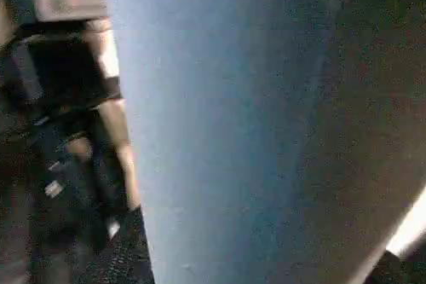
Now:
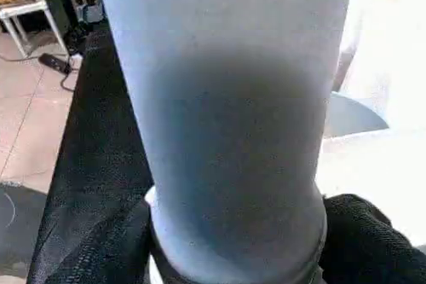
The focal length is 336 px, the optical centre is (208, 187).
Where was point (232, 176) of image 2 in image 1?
moved
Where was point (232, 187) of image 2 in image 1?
moved
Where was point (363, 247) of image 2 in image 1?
on the gripper
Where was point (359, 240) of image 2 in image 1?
on the gripper
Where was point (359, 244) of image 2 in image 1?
on the gripper
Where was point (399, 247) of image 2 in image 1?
on the gripper
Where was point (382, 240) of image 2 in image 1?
on the gripper
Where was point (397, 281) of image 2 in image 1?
on the gripper
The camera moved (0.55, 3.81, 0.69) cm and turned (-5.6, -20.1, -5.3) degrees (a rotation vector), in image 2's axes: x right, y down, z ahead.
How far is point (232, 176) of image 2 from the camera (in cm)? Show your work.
Match in image 1: it moved, so can't triangulate
Depth ≈ 6.4 cm
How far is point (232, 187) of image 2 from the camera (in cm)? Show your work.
Match in image 1: it moved, so can't triangulate
Depth ≈ 6.6 cm
